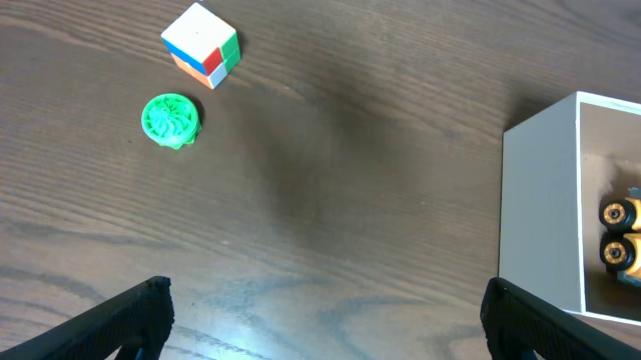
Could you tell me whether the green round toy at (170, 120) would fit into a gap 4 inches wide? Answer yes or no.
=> yes
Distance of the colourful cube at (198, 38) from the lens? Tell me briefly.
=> 12.1 inches.
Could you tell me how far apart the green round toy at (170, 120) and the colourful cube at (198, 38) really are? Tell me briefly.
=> Somewhere around 3.2 inches.
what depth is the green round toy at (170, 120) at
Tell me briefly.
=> 12.3 inches, roughly.
